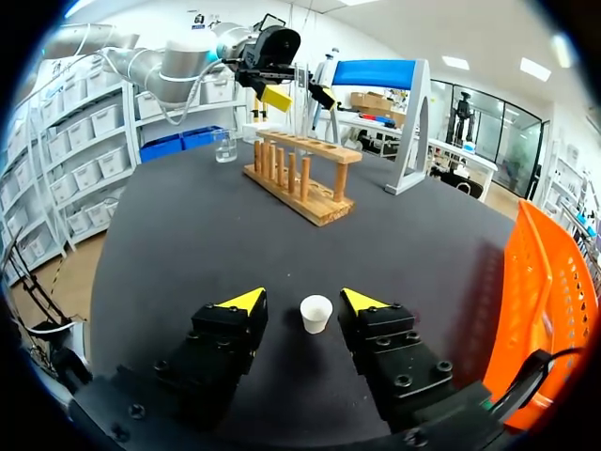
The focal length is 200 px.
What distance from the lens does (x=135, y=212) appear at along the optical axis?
0.850 feet

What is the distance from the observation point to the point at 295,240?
22.1 cm

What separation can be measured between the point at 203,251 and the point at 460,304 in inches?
10.86

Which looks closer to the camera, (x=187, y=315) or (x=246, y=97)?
(x=187, y=315)

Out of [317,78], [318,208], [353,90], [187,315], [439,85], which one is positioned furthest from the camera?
[439,85]

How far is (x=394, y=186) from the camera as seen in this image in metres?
0.33

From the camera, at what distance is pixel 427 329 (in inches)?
4.78

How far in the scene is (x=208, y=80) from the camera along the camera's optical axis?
1276mm

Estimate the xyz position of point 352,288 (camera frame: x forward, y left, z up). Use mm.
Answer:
(165, -43, -61)

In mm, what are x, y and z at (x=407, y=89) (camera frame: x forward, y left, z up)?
(288, -201, 255)

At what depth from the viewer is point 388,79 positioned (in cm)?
29.7

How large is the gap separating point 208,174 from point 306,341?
15.74 inches

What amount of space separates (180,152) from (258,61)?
565mm

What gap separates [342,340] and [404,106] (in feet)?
18.29

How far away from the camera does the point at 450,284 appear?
158 mm

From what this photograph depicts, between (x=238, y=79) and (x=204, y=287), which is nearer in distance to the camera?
(x=204, y=287)

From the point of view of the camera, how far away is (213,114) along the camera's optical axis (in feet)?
6.32
